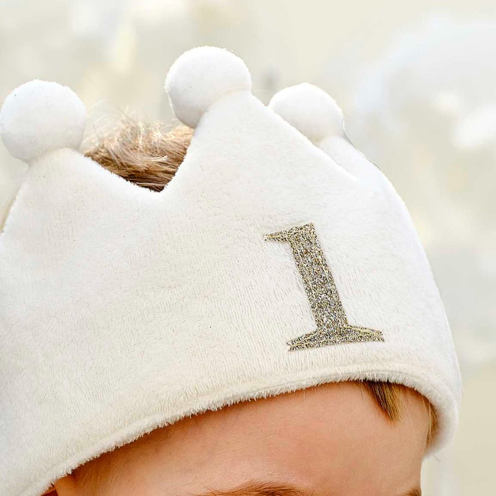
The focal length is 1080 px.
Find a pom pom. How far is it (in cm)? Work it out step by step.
Location: (204, 81)
Opposite edges: (171, 102), (240, 58)
Size in pixels = sqrt((240 - 171)^2 + (102 - 58)^2) = 82 px
Actual size: about 2.9 cm
Distance from the camera = focal length * actual size / size in pixels = 1080 * 2.9 / 82 = 38.2 cm
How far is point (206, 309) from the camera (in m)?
0.35
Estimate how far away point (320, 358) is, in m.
0.35
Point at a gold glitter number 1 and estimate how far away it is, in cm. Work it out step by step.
Location: (320, 293)
Opposite edges: (292, 227), (341, 344)
Size in pixels = sqrt((341 - 292)^2 + (344 - 227)^2) = 127 px
Actual size: about 4.2 cm
Distance from the camera = focal length * actual size / size in pixels = 1080 * 4.2 / 127 = 35.7 cm
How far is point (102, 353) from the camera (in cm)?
35.3
